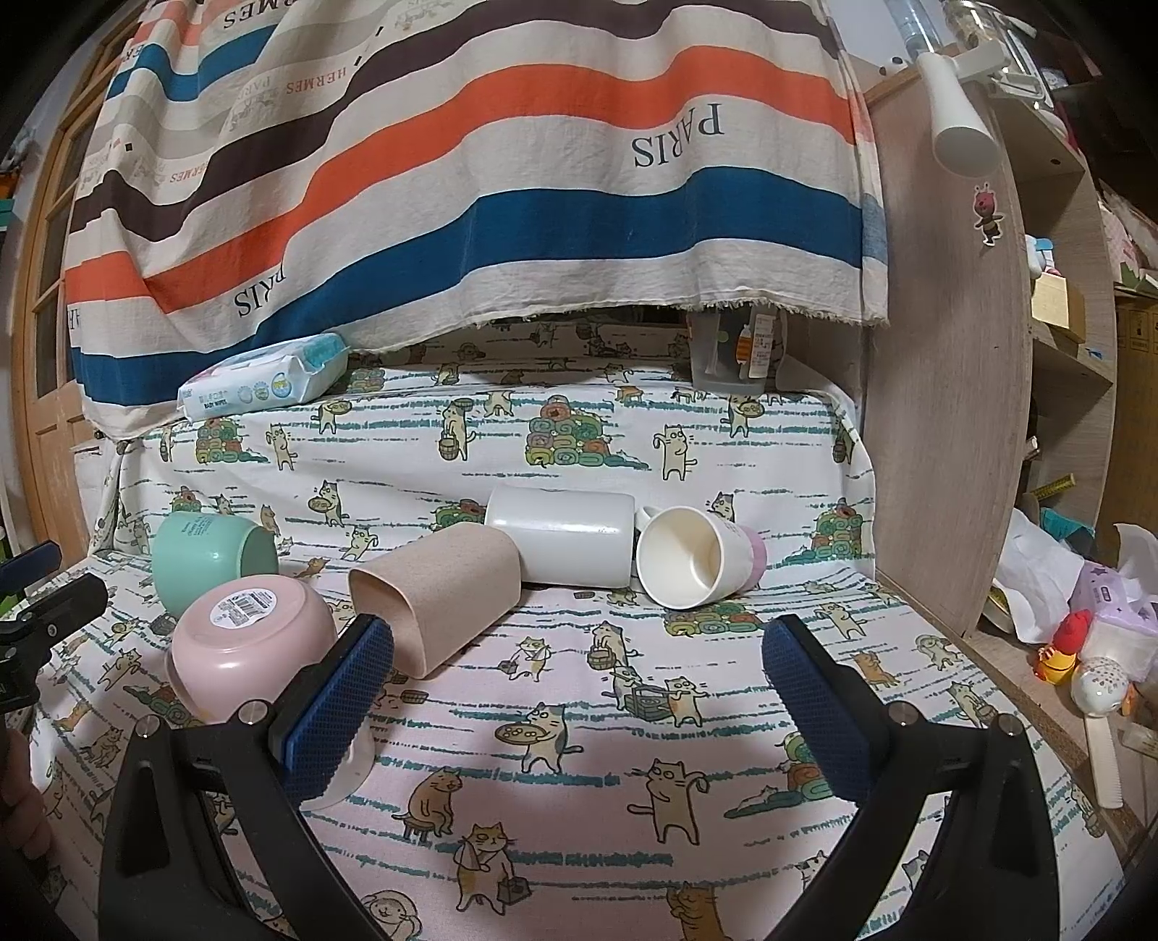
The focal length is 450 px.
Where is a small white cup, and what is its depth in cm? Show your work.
Pixel: (572, 537)
Opposite edges: (554, 584), (562, 490)
Size in the image = sqrt((562 - 554)^2 + (584 - 490)^2) = 94 px
Actual size: about 7.3 cm
Distance = focal length * actual size / size in the image = 450 * 7.3 / 94 = 34.9 cm
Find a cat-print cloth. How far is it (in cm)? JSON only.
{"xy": [605, 769], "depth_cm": 18.3}
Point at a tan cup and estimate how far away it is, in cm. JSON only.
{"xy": [444, 586], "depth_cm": 24.7}
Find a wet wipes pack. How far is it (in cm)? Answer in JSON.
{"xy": [295, 370], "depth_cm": 36.7}
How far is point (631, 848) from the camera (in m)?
0.14
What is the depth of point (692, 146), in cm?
28.1
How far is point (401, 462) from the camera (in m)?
0.39
